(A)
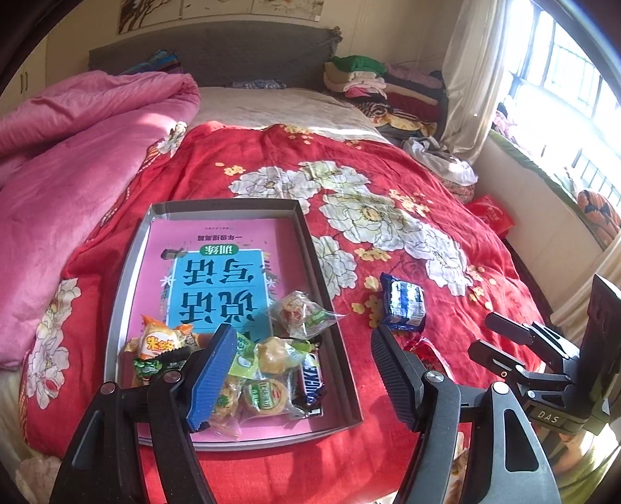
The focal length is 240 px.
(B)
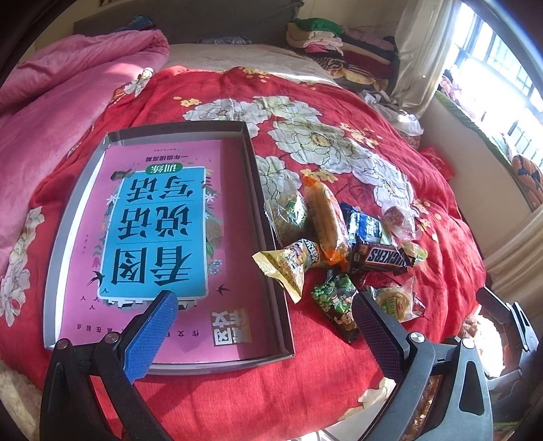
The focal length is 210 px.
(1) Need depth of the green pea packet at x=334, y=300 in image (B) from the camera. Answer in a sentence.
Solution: By my estimate, the green pea packet at x=334, y=300 in image (B) is 17.5 cm from the camera.
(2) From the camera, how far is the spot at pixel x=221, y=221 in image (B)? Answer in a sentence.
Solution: The picture puts the spot at pixel x=221, y=221 in image (B) at a depth of 21.5 cm.
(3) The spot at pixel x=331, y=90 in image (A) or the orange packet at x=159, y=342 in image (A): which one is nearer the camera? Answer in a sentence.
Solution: Of the spot at pixel x=331, y=90 in image (A) and the orange packet at x=159, y=342 in image (A), nearest the camera position is the orange packet at x=159, y=342 in image (A).
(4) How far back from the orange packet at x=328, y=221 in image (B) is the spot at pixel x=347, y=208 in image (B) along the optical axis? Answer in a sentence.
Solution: From the viewpoint, the spot at pixel x=347, y=208 in image (B) is farther than the orange packet at x=328, y=221 in image (B) by approximately 4.0 cm.
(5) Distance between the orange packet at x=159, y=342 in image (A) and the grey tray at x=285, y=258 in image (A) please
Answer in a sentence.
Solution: The actual distance between the orange packet at x=159, y=342 in image (A) and the grey tray at x=285, y=258 in image (A) is close to 18.4 cm.
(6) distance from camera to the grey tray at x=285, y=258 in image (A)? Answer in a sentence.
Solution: The distance between the lens and the grey tray at x=285, y=258 in image (A) is 30.7 cm.
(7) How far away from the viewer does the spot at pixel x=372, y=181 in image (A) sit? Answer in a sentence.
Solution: The picture puts the spot at pixel x=372, y=181 in image (A) at a depth of 50.4 cm.
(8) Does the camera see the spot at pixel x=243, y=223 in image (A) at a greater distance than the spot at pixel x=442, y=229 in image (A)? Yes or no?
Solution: No.
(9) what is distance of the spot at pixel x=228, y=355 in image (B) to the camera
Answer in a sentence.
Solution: Measured from the camera, the spot at pixel x=228, y=355 in image (B) is 14.8 cm away.
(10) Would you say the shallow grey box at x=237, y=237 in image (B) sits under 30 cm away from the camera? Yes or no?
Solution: Yes.
